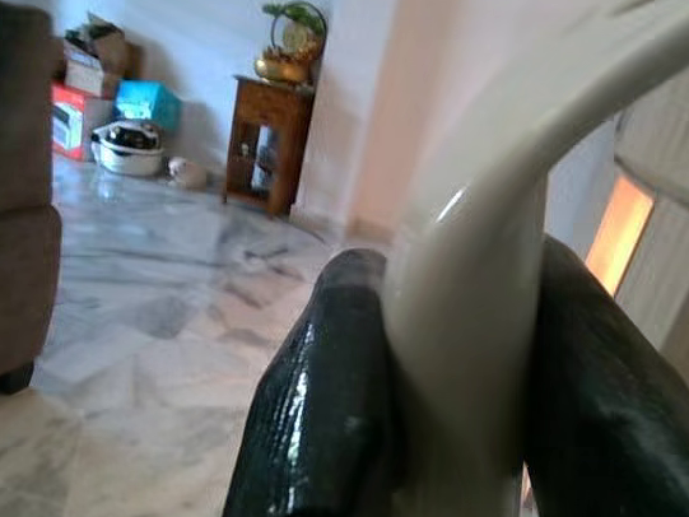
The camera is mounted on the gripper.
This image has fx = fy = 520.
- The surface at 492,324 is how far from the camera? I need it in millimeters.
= 62
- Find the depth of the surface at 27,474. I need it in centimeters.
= 104.5
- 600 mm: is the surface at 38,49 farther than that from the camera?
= yep
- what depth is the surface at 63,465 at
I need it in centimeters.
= 107.8
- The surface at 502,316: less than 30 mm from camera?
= nope
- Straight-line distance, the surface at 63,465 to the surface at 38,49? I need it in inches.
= 32.2
